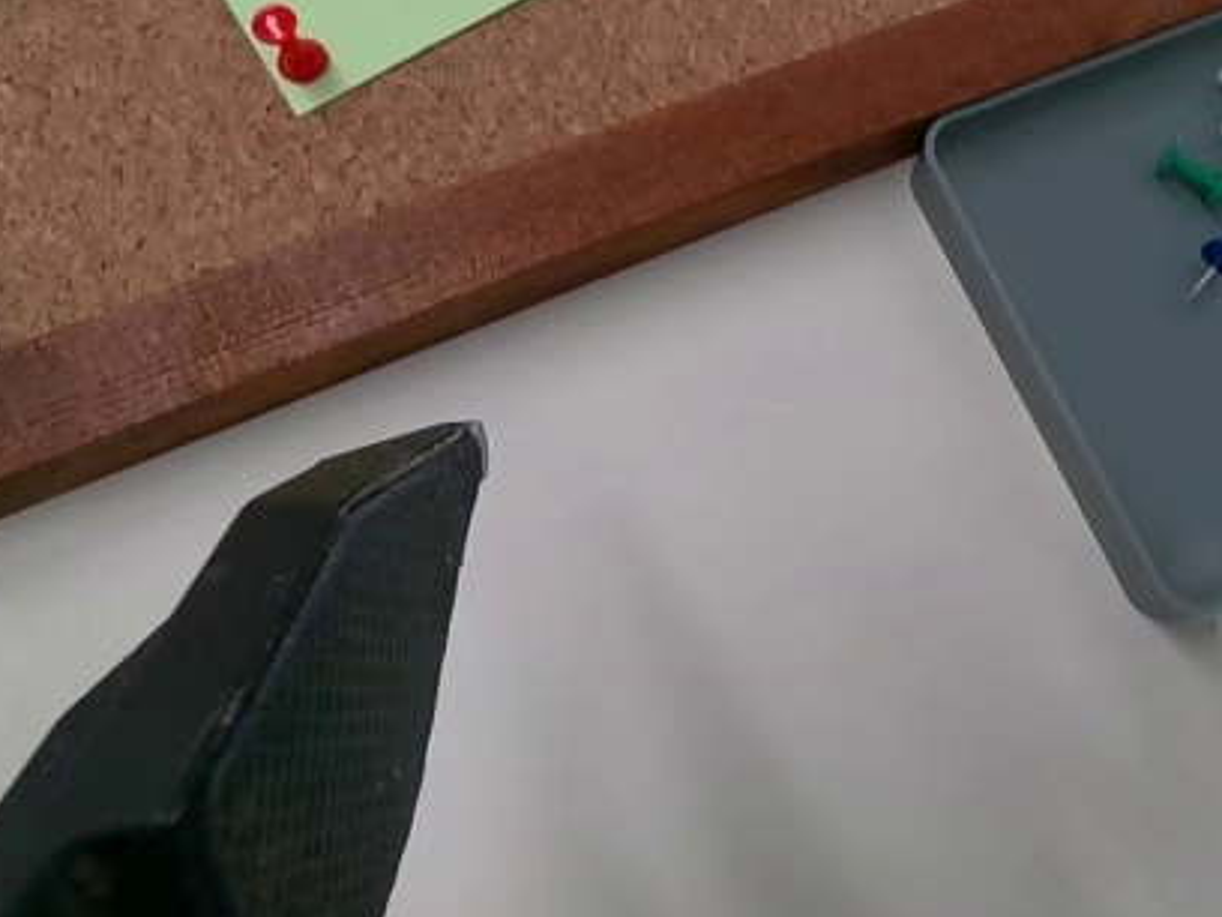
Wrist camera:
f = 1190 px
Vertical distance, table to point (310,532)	100 millimetres.
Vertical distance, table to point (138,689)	107 millimetres.
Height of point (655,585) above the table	0 millimetres.
